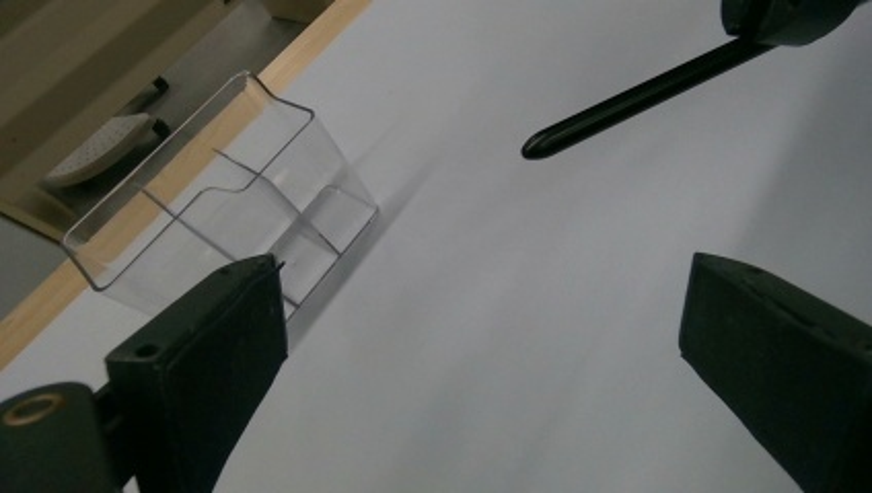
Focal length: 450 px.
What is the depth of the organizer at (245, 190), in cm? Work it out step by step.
Physical span ≈ 12.5 cm
Edge pixels: (140, 309), (328, 134)
Span in pixels = √((328 − 140)² + (309 − 134)²) = 257 px
Depth = focal length × physical span ÷ span in pixels = 450 × 12.5 ÷ 257 = 21.9 cm
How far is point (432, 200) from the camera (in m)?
0.290
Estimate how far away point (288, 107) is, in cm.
24.7
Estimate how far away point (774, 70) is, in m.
0.258
